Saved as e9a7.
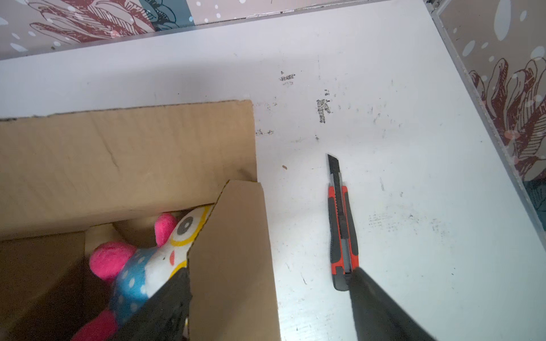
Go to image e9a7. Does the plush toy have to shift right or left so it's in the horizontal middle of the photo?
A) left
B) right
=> B)
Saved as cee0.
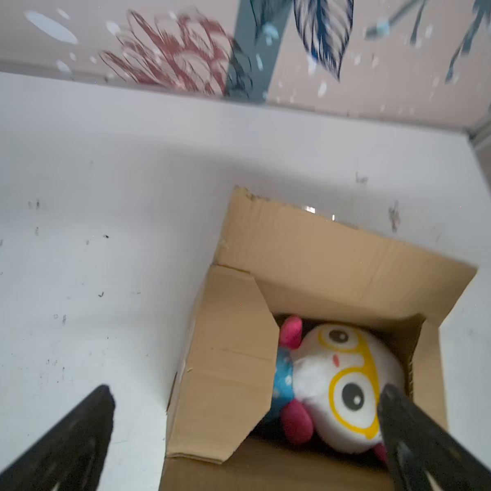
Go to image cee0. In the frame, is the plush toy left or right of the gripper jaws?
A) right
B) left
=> A)
